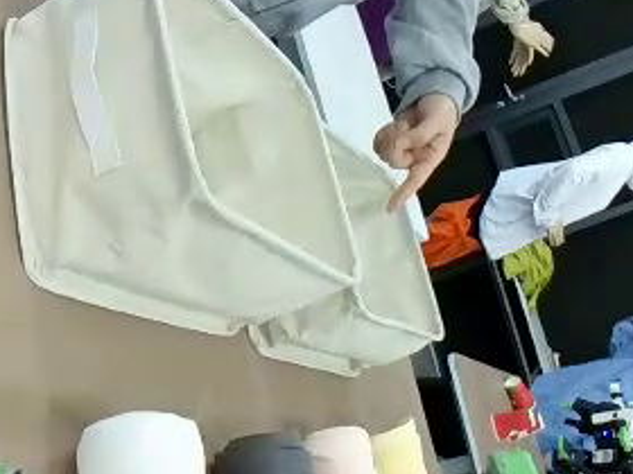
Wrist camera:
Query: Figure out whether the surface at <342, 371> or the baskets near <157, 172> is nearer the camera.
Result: the baskets near <157, 172>
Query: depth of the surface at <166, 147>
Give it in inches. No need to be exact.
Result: approx. 19 inches
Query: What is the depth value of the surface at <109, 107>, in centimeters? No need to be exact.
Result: approx. 50 centimeters
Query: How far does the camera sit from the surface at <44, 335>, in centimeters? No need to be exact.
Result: approx. 49 centimeters
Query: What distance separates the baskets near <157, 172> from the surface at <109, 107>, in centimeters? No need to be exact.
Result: approx. 6 centimeters
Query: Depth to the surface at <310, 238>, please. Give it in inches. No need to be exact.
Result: approx. 29 inches
